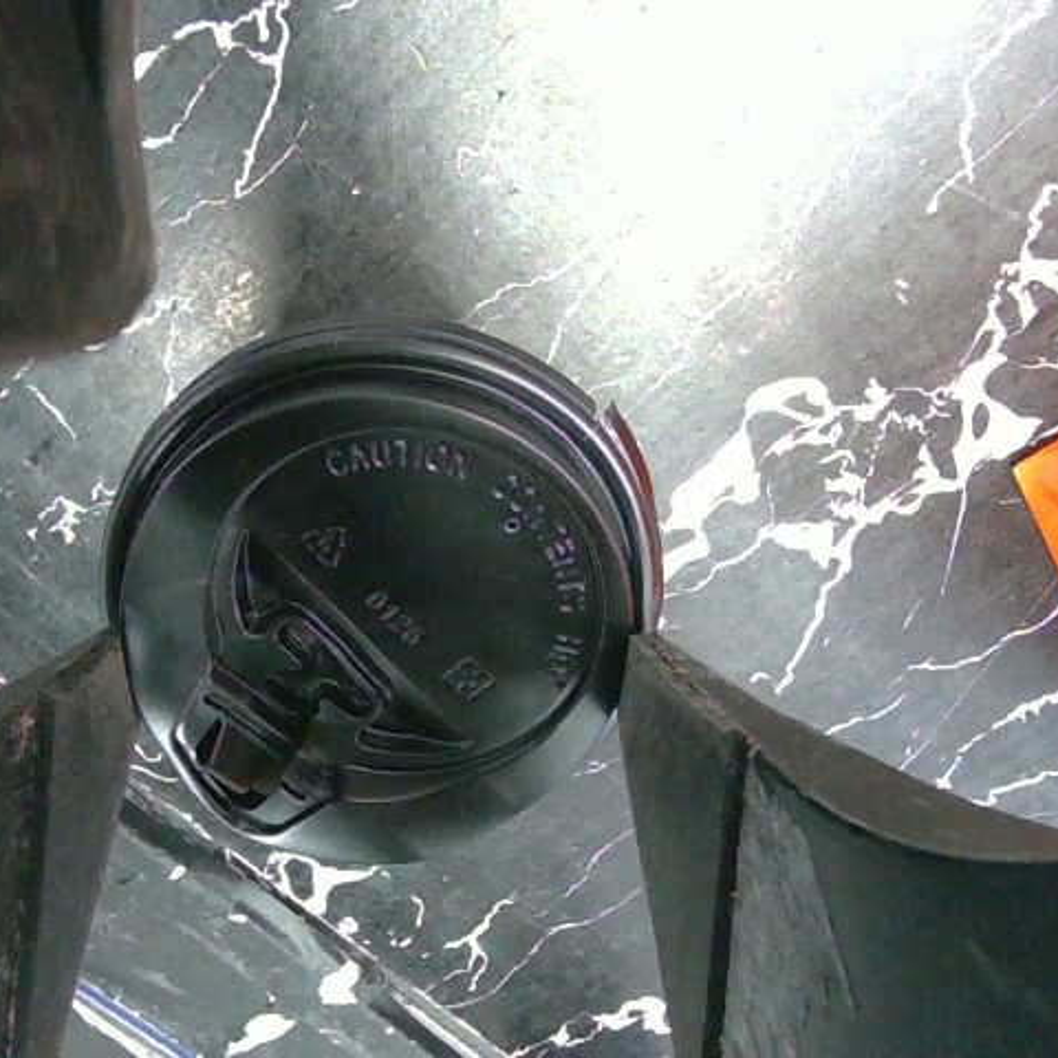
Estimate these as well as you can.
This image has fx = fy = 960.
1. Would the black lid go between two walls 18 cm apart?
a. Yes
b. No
a
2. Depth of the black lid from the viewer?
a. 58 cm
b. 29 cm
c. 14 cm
c
